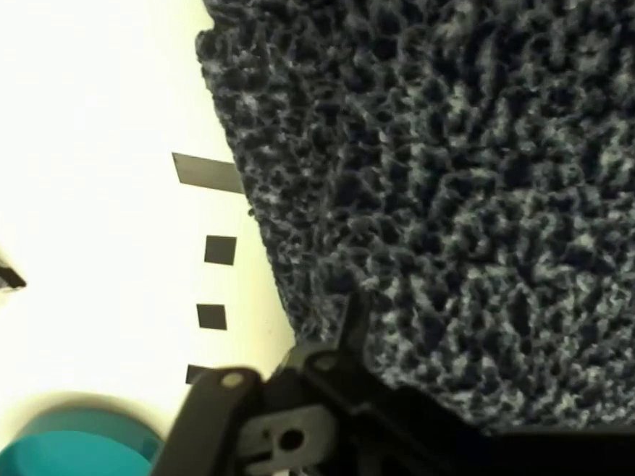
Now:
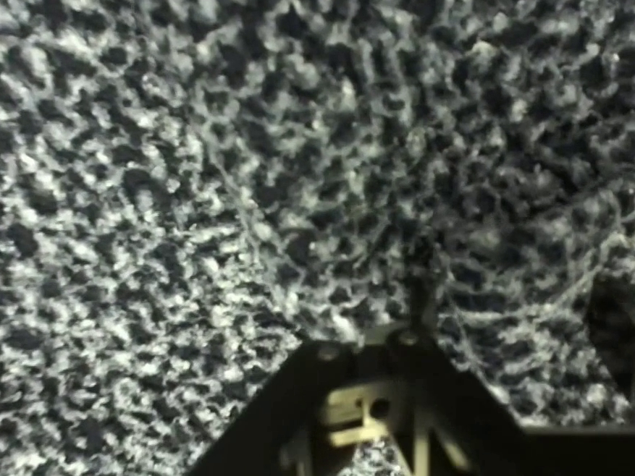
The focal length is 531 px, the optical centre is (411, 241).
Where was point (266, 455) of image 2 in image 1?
on the gripper
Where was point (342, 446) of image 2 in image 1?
on the gripper
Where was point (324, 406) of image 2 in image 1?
on the gripper
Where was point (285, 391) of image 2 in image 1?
on the gripper
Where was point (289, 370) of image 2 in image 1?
on the gripper
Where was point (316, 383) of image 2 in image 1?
on the gripper
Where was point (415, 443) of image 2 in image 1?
on the gripper
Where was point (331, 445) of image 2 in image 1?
on the gripper
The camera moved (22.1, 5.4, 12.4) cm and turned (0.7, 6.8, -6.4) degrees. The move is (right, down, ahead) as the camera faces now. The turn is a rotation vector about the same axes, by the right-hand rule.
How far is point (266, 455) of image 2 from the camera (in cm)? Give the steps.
In image 1: it moves with the camera, so can't triangulate
Depth by eye ≈ 8.8 cm
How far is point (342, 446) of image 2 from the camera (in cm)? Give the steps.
In image 1: it moves with the camera, so can't triangulate
Depth by eye ≈ 11.9 cm
